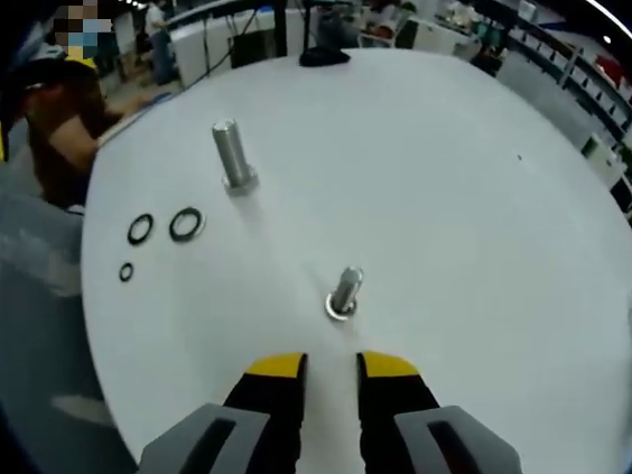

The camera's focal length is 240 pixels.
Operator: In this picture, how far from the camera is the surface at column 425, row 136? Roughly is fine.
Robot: 25 cm
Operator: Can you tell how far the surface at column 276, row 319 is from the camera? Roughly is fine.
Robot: 14 cm
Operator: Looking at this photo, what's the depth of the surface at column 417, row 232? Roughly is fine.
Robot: 18 cm
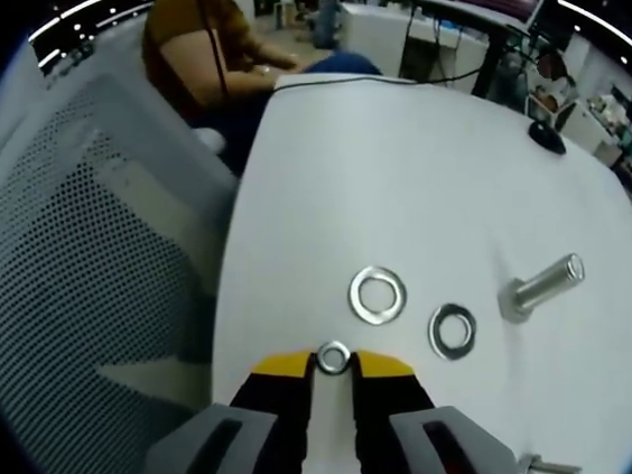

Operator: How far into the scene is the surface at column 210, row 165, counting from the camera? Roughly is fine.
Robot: 17 cm
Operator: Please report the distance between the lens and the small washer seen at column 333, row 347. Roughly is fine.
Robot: 12 cm
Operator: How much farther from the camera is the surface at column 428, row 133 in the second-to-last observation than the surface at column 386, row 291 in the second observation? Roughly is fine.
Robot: 12 cm
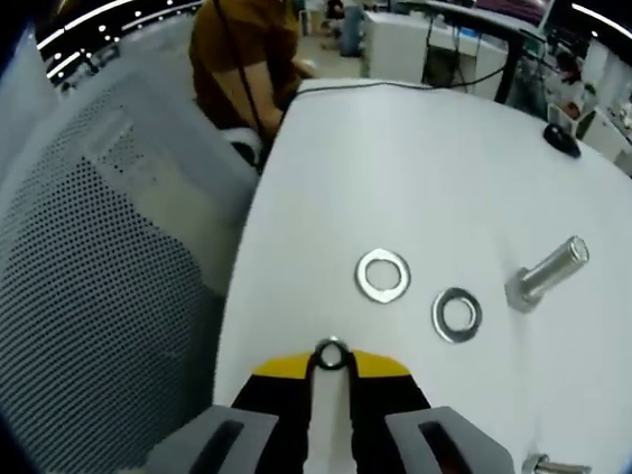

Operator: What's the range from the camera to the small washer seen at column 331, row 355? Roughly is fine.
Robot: 12 cm
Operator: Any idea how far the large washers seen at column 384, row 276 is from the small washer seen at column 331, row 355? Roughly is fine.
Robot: 6 cm
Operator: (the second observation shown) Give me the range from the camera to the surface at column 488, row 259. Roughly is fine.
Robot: 14 cm
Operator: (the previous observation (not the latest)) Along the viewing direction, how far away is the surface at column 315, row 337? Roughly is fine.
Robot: 12 cm
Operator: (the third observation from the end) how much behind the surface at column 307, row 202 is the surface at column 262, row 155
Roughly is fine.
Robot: 3 cm
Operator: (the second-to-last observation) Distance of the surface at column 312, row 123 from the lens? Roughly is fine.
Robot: 22 cm
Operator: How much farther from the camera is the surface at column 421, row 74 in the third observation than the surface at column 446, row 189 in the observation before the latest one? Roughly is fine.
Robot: 125 cm
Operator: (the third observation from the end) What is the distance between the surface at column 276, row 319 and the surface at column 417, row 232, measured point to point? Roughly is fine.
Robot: 13 cm
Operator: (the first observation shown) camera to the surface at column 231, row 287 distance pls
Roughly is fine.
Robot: 16 cm
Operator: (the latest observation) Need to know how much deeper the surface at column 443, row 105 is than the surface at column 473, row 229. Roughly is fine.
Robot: 11 cm
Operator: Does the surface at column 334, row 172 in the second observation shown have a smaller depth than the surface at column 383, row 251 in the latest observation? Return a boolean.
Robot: False
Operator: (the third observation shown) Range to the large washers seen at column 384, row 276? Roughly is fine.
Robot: 14 cm
